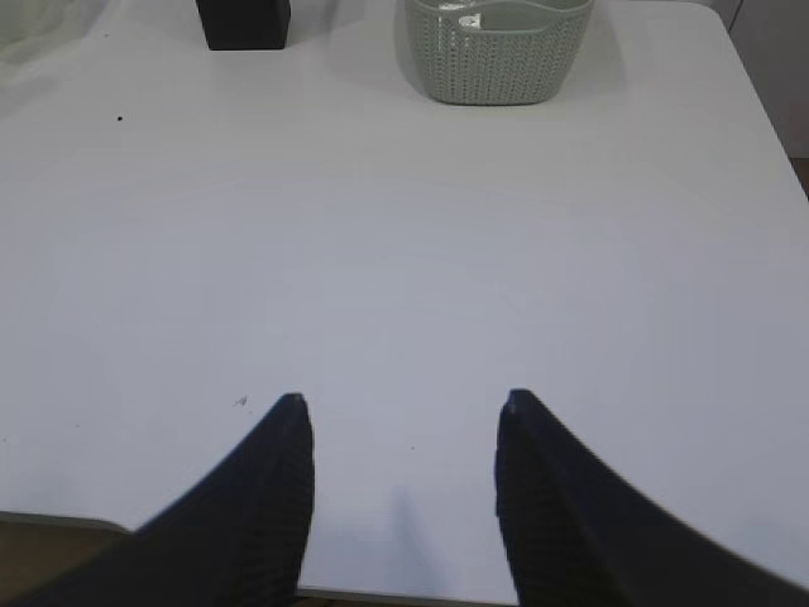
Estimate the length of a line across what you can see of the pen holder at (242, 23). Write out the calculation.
Actual span ≈ 7.9 cm
Edges: (202, 25), (288, 25)
Span in the image = 288 - 202 = 86 px
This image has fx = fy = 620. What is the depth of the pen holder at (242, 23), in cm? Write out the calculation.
Distance = focal length * actual span / span in the image = 620 * 7.9 / 86 = 57.0 cm
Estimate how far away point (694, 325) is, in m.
0.400
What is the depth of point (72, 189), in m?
0.486
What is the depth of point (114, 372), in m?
0.384
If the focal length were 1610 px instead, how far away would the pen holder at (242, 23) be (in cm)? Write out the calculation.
Distance = focal length * actual span / span in the image = 1610 * 7.9 / 86 = 147.9 cm
